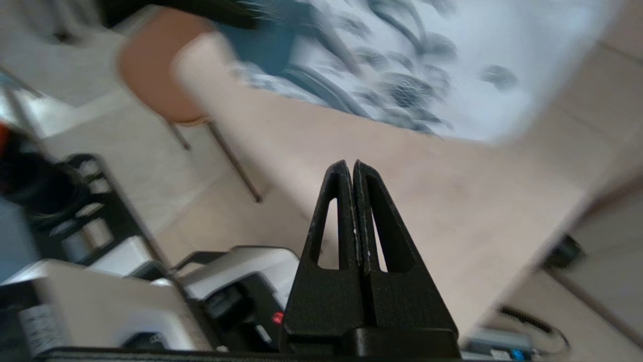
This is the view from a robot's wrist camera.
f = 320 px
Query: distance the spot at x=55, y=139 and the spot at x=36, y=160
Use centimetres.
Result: about 138.3 centimetres
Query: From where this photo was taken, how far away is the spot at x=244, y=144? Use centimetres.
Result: about 38.2 centimetres
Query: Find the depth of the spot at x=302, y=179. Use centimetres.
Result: about 34.1 centimetres
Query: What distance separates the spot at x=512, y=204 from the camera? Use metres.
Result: about 0.297 metres
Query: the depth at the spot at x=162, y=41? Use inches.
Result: about 30.2 inches
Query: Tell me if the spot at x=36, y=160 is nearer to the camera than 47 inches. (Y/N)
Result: Y
